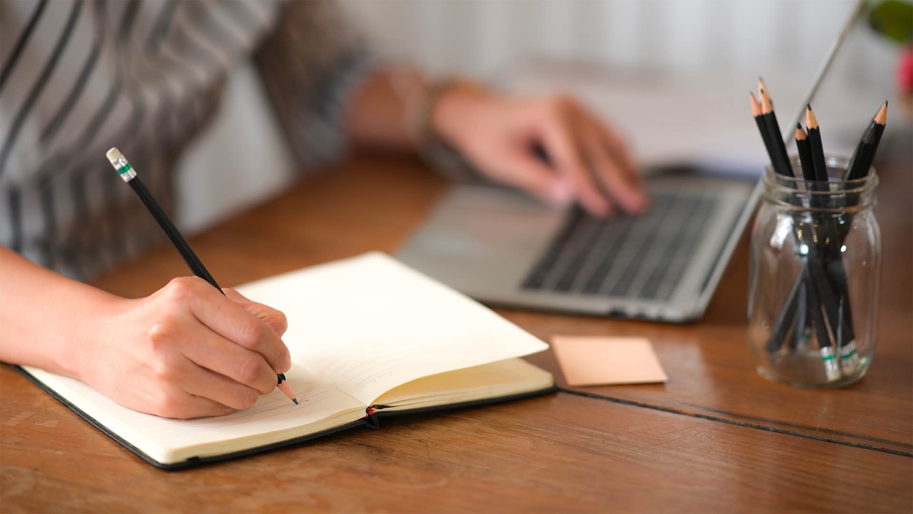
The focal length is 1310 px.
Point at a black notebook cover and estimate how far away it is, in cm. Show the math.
Position in the image: (286, 443)
Endpoints: (16, 370), (553, 391)
Size in pixels = sqrt((553 - 16)^2 + (391 - 370)^2) = 537 px
True size ≈ 27.7 cm
Distance from the camera = focal length * true size / size in pixels = 1310 * 27.7 / 537 = 67.6 cm
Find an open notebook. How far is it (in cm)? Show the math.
Position in the image: (340, 362)
Endpoints: (84, 417), (533, 337)
Size in pixels = sqrt((533 - 84)^2 + (417 - 337)^2) = 456 px
True size ≈ 24.7 cm
Distance from the camera = focal length * true size / size in pixels = 1310 * 24.7 / 456 = 71.0 cm
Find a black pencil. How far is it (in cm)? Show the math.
Position in the image: (172, 234)
Endpoints: (111, 150), (296, 402)
Size in pixels = sqrt((296 - 111)^2 + (402 - 150)^2) = 313 px
True size ≈ 16.1 cm
Distance from the camera = focal length * true size / size in pixels = 1310 * 16.1 / 313 = 67.4 cm
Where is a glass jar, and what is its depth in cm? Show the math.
Position in the image: (815, 278)
Endpoints: (810, 386), (828, 157)
Size in pixels = sqrt((828 - 810)^2 + (386 - 157)^2) = 230 px
True size ≈ 12.4 cm
Distance from the camera = focal length * true size / size in pixels = 1310 * 12.4 / 230 = 70.6 cm
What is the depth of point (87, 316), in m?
0.68
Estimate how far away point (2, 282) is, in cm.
71.0
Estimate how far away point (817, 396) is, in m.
0.71
